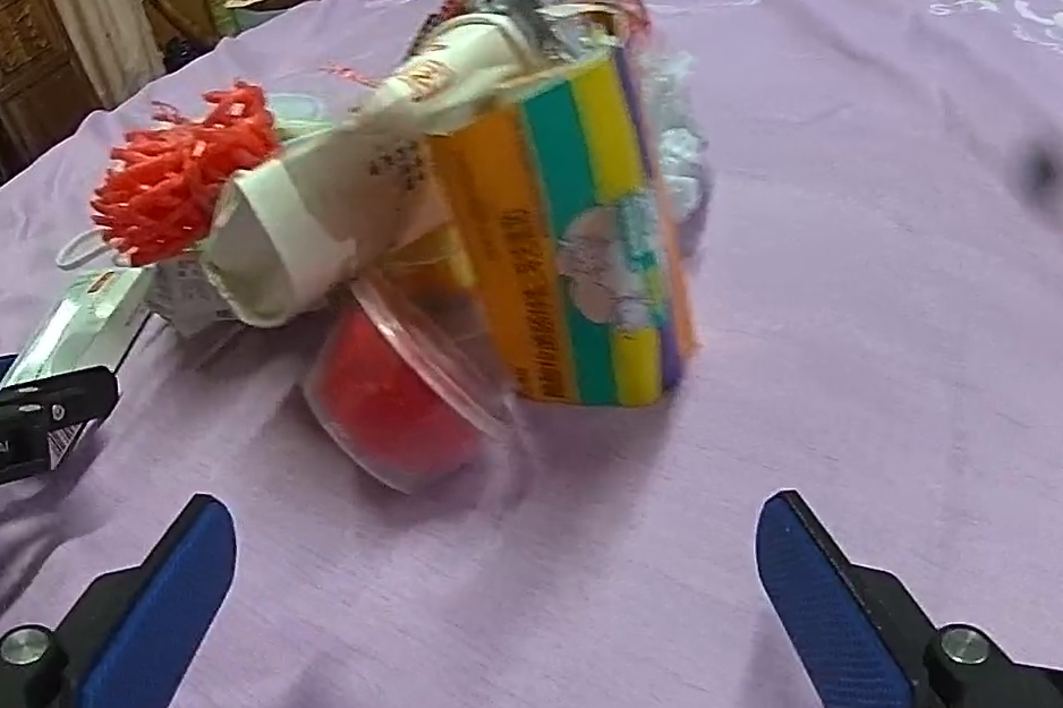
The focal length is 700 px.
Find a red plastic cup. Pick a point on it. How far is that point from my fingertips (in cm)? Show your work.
Where the fingertips would meet: at (505, 505), depth ~ 12.9 cm
Red plastic cup: at (391, 390), depth ~ 15.6 cm
Ahead = object depth - fingertip depth = 15.6 - 12.9 = 2.7 cm
Right of the fingertips ~ -2.5 cm
Down from the fingertips ~ -1.9 cm
Straight-line distance = sqrt(ahead**2 + right**2 + down**2) = sqrt(2.7**2 + (-2.5)**2 + (-1.9)**2) = 4.1 cm
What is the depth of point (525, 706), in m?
0.13
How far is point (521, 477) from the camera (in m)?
0.18
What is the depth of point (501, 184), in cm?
13.7
